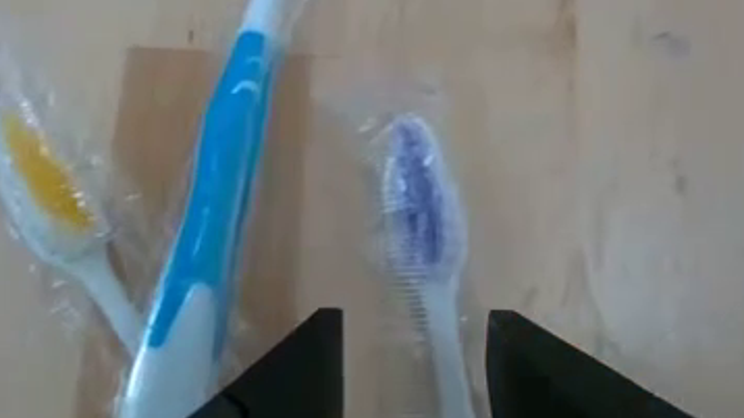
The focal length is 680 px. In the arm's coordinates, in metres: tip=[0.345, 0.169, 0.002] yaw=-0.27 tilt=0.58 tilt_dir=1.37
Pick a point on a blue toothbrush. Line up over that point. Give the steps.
Blue toothbrush: at (169, 385)
Going straight down, the gripper lands at: (412, 338)
Gap right in the image ≈ -0.043 m
Gap up in the image ≈ -0.008 m
Image right, in the arm's axes = (cos(yaw), sin(yaw)) = (cos(-0.27), sin(-0.27)) = (0.964, -0.267)
Image up, in the arm's axes = (-sin(yaw), cos(yaw)) = (0.267, 0.964)
Move = gap right × image right + gap up × image up = -0.043 × (0.964, -0.267) + (-0.008) × (0.267, 0.964) = (-0.044, 0.004) m
Target = tip + move = (0.345, 0.169) + (-0.044, 0.004) = (0.301, 0.173) m
Length of the move = √((-0.044)² + 0.004²) = 0.044 m
Lined up to begin with (within 0.02 m)? 0.044 ≥ 0.02, so no
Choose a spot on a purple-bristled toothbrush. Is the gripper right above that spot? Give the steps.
Purple-bristled toothbrush: at (418, 194)
Going straight down, the gripper lands at: (412, 338)
Gap right in the image ≈ 0.001 m
Gap up in the image ≈ 0.027 m
Image right, in the arm's axes = (cos(yaw), sin(yaw)) = (cos(-0.27), sin(-0.27)) = (0.964, -0.267)
Image up, in the arm's axes = (-sin(yaw), cos(yaw)) = (0.267, 0.964)
Move = gap right × image right + gap up × image up = 0.001 × (0.964, -0.267) + 0.027 × (0.267, 0.964) = (0.008, 0.026) m
Target = tip + move = (0.345, 0.169) + (0.008, 0.026) = (0.353, 0.195) m
Length of the move = √(0.008² + 0.026²) = 0.027 m
Lined up (within 0.02 m)? 0.027 ≥ 0.02, so no
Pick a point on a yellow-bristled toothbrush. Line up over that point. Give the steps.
Yellow-bristled toothbrush: at (48, 196)
Going straight down, the gripper lands at: (412, 338)
Gap right in the image ≈ -0.070 m
Gap up in the image ≈ 0.027 m
Image right, in the arm's axes = (cos(yaw), sin(yaw)) = (cos(-0.27), sin(-0.27)) = (0.964, -0.267)
Image up, in the arm's axes = (-sin(yaw), cos(yaw)) = (0.267, 0.964)
Move = gap right × image right + gap up × image up = -0.070 × (0.964, -0.267) + 0.027 × (0.267, 0.964) = (-0.060, 0.045) m
Target = tip + move = (0.345, 0.169) + (-0.060, 0.045) = (0.285, 0.214) m
Length of the move = √((-0.060)² + 0.045²) = 0.075 m
Lined up to begin with (within 0.02 m)? 0.075 ≥ 0.02, so no
